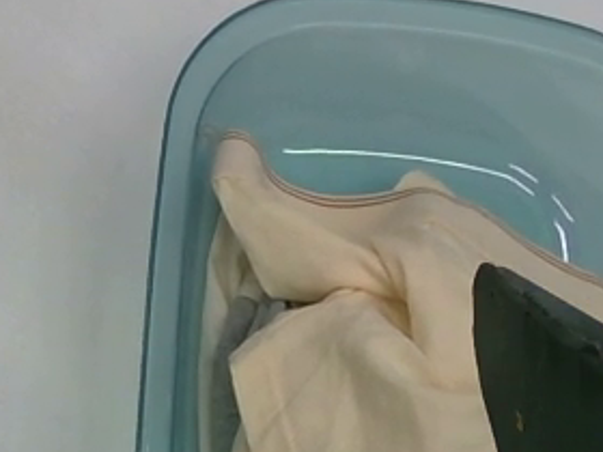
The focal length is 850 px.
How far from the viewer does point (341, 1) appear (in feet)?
1.185

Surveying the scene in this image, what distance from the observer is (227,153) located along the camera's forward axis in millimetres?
360

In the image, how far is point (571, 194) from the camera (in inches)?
16.75

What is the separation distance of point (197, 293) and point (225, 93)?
83 mm

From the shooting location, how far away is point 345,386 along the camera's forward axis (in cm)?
31.2

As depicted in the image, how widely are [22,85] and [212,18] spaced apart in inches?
4.09

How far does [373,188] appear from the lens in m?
0.414

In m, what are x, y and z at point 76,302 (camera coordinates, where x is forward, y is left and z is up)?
(0.365, 0.097, -0.033)

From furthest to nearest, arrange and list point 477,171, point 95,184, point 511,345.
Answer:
point 477,171 → point 95,184 → point 511,345

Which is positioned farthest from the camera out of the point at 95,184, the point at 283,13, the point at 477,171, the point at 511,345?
the point at 477,171

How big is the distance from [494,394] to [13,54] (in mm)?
322

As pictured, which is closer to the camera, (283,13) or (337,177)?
(283,13)

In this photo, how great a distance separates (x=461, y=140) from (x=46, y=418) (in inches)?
9.09

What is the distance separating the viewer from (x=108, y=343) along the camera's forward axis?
0.365 metres

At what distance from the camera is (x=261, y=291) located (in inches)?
14.23

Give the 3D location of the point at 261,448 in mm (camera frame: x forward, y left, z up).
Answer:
(310, 15, -80)

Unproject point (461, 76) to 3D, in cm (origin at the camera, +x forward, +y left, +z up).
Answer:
(39.5, -7.4, 6.9)

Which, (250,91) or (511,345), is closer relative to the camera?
(511,345)

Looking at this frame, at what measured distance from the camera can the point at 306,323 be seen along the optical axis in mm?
328

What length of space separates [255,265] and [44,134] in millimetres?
120

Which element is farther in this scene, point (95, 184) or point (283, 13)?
point (95, 184)

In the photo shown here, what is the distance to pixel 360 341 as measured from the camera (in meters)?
0.314

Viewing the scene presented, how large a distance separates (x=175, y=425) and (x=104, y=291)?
0.086 m
